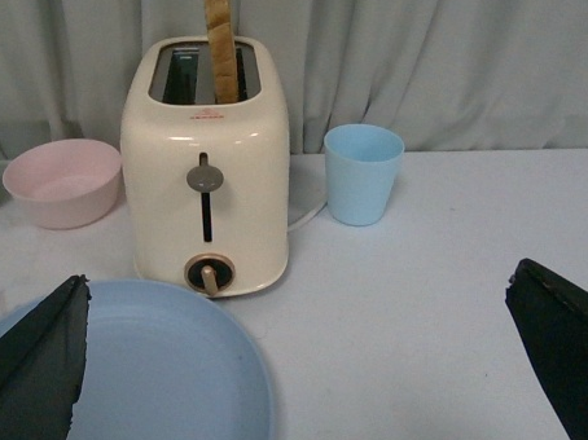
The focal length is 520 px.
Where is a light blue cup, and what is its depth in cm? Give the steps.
Location: (360, 149)
Edge pixels: (363, 124), (363, 224)
Apparent size = 224 - 124 = 100 px
Actual size ~ 10.3 cm
Distance from the camera = focal length * actual size / apparent size = 520 * 10.3 / 100 = 53.6 cm
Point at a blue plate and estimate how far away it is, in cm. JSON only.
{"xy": [176, 382], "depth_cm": 36.8}
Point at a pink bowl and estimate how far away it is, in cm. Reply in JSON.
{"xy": [64, 183], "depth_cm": 58.2}
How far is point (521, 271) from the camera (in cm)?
9.5
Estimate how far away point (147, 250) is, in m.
0.411
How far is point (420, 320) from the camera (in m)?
0.423
